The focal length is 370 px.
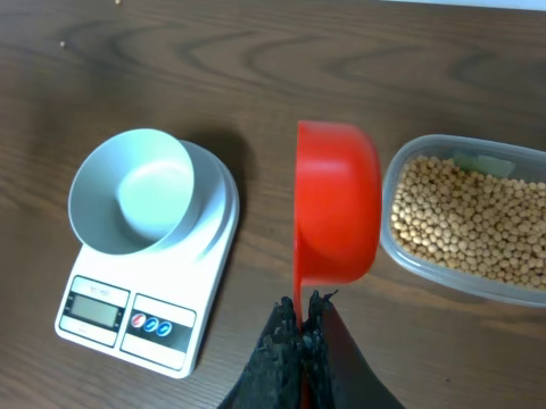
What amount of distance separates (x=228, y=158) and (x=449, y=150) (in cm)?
22.9

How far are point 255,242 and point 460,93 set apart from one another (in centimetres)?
26.8

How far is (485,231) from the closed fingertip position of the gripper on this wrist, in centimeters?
25.0

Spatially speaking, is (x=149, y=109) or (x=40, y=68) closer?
(x=149, y=109)

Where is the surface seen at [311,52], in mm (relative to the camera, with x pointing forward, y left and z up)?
(438, -46, 182)

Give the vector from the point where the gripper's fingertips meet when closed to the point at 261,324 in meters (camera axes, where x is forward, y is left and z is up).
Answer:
(0.255, 0.016, -0.079)

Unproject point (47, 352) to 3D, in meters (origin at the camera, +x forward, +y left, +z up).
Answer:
(0.388, 0.230, -0.152)

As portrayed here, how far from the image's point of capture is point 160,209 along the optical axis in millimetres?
367

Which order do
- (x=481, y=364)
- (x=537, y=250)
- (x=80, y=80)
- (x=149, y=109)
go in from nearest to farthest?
(x=537, y=250)
(x=481, y=364)
(x=149, y=109)
(x=80, y=80)

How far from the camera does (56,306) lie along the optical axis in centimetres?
40.2

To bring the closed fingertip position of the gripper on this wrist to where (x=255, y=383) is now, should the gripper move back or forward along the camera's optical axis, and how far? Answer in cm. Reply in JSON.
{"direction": "back", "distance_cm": 3.1}

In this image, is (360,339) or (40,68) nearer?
(360,339)

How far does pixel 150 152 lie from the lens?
1.200 feet

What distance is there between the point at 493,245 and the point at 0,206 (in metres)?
0.535

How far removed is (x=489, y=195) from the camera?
29.5cm

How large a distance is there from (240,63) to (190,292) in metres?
0.280

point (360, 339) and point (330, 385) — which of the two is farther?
point (360, 339)

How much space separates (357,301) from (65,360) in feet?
0.976

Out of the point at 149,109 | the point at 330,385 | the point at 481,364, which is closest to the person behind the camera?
the point at 330,385

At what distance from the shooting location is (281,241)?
0.371 meters

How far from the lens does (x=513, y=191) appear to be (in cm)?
29.4

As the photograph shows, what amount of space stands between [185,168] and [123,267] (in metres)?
0.117

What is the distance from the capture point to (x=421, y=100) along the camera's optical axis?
0.388 meters

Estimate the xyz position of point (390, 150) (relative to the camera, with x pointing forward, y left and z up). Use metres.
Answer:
(0.377, -0.123, 0.056)

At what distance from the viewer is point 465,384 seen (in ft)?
0.976

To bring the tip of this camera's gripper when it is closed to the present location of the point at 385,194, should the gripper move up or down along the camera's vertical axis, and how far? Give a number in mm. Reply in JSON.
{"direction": "up", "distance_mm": 42}

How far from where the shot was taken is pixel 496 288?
0.256 metres
